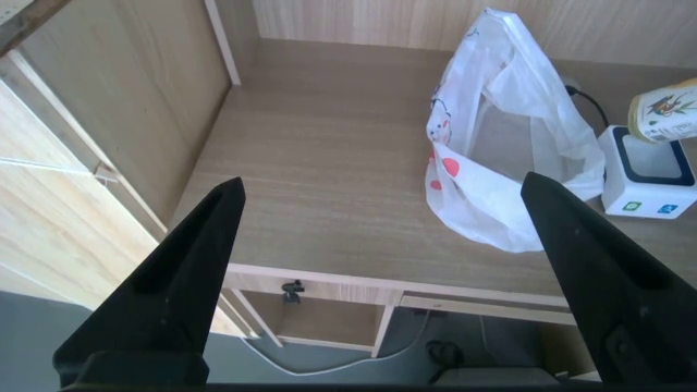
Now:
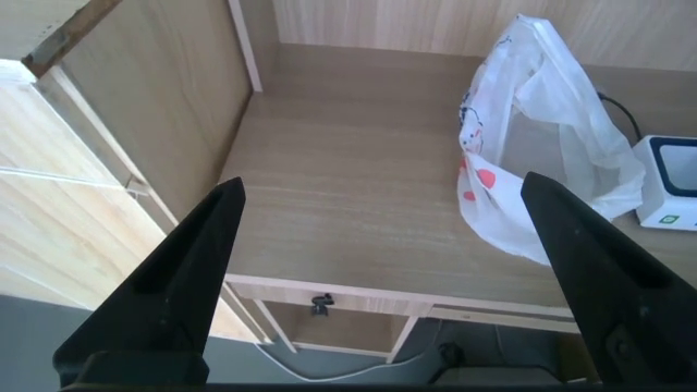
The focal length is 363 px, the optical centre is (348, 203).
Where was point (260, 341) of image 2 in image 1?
[246, 335]
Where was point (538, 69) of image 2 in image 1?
[509, 62]
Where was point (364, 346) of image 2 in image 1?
[348, 340]
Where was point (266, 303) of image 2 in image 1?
[244, 293]
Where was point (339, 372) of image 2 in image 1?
[324, 366]
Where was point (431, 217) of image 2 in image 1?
[401, 206]
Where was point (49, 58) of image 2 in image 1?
[7, 42]
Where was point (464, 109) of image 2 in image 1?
[434, 101]
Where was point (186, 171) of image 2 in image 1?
[159, 160]
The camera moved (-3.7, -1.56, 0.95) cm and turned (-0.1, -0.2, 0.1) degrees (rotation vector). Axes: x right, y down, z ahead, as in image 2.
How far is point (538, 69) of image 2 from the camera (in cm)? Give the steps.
Same point in image 1: (509, 62)
Lens distortion: small
Corrected for the turn = (509, 62) rotated by (0.1, 0.2, -0.1) degrees = (510, 61)
Disparity in x = 510 − 538 = -28 px
Pixels from centre = 510 − 348 = 162 px
Depth = (focal length × move right − pixels from centre × move ahead) ÷ disparity = (363 × (-3.7) − 162 × 0.95) ÷ (-28) = (-1343.1 − 153.9) ÷ (-28) = -1497 ÷ (-28) = 53.5 cm
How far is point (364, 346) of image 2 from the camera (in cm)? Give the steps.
Same point in image 1: (348, 340)
Lens distortion: small
Corrected for the turn = (348, 340) rotated by (0.1, 0.2, -0.1) degrees = (350, 339)
Disparity in x = 350 − 364 = -14 px
Pixels from centre = 350 − 348 = 2 px
Depth = (focal length × move right − pixels from centre × move ahead) ÷ disparity = (363 × (-3.7) − 2 × 0.95) ÷ (-14) = (-1343.1 − 1.9) ÷ (-14) = -1345 ÷ (-14) = 96.1 cm
